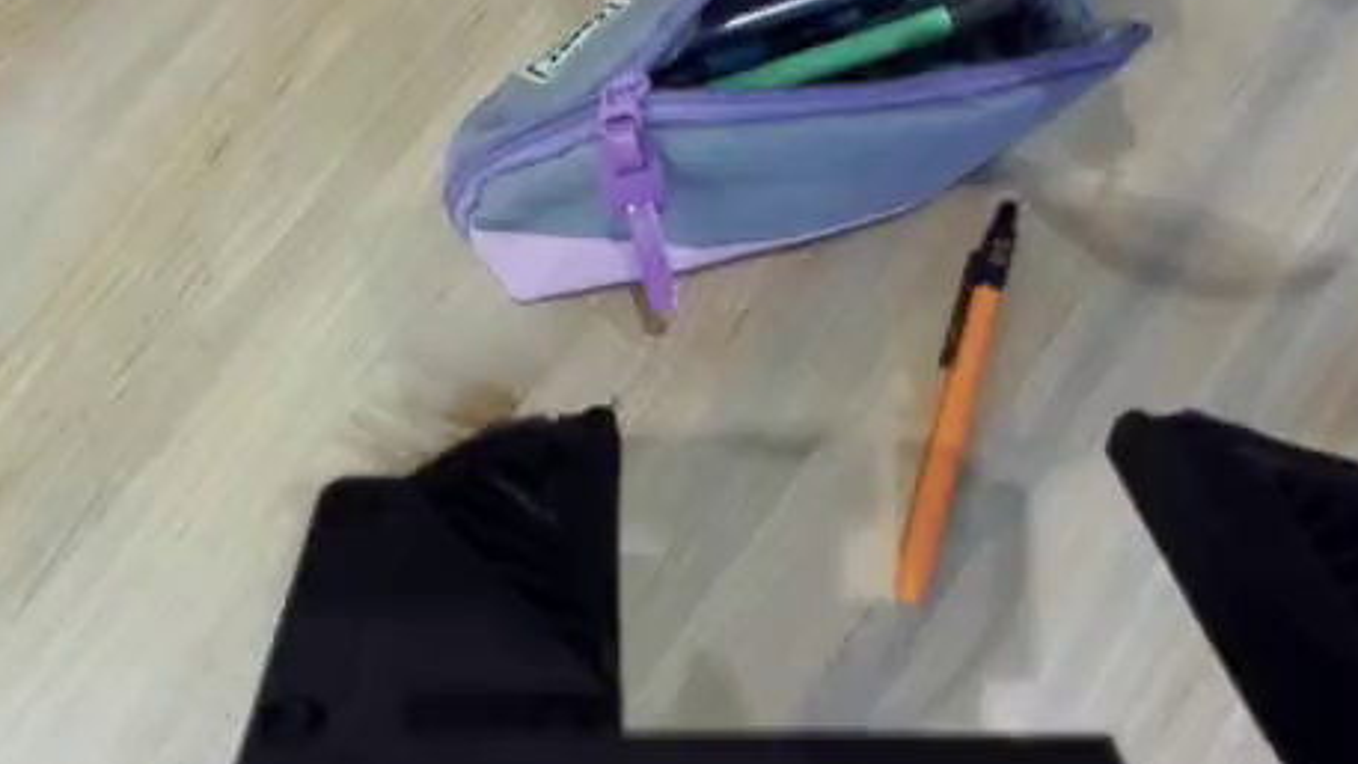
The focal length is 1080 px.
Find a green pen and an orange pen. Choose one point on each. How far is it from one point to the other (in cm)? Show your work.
Green pen: pixel (869, 43), depth ≈ 35.5 cm
Orange pen: pixel (958, 408), depth ≈ 37.7 cm
Difference in the image plane ≈ 12.6 cm
Depth difference = 37.7 - 35.5 = 2.2 cm
Straight-line distance = √(difference in the image plane² + depth difference²) = √(12.6² + 2.2²) = 12.8 cm
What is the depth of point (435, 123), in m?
0.400
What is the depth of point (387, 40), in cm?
40.5
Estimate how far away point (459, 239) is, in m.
0.392
